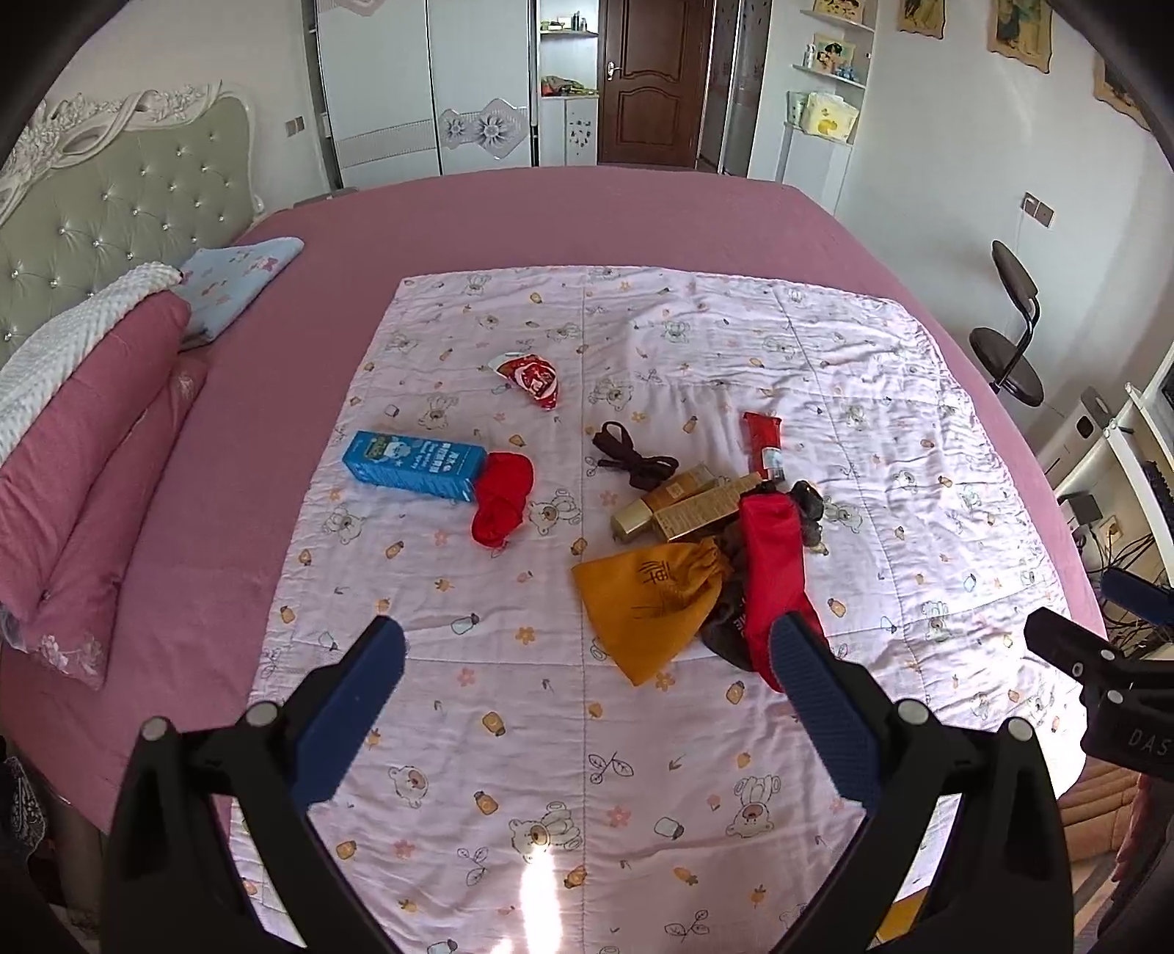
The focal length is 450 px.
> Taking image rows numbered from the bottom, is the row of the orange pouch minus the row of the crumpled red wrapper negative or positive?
negative
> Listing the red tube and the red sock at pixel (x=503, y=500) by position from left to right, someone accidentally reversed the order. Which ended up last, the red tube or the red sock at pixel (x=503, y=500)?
the red sock
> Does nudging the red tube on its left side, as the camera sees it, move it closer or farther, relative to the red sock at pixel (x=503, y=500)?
farther
